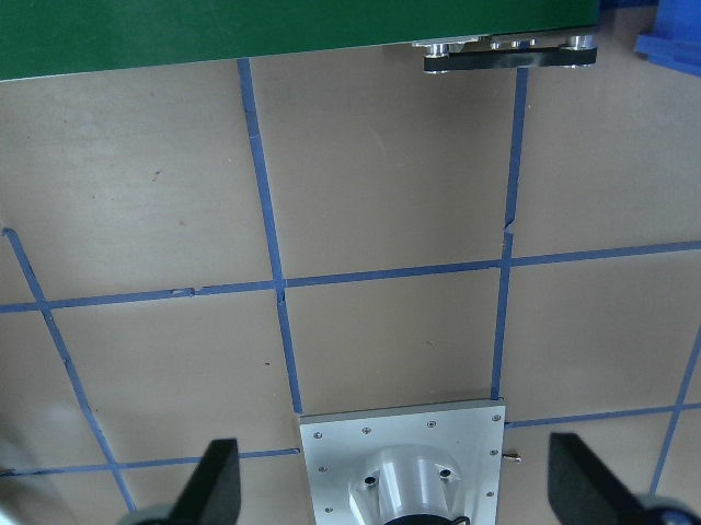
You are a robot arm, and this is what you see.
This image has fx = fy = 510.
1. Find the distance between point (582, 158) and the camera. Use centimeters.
approximately 47.9 centimetres
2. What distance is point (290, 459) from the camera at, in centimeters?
approximately 65.7 centimetres
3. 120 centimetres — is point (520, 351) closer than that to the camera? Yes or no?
yes
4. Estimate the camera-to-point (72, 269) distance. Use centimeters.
approximately 50.9 centimetres
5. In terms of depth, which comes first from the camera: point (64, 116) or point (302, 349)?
point (64, 116)
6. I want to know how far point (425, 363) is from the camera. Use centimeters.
approximately 59.1 centimetres
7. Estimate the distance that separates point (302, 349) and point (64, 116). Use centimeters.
approximately 32.4 centimetres
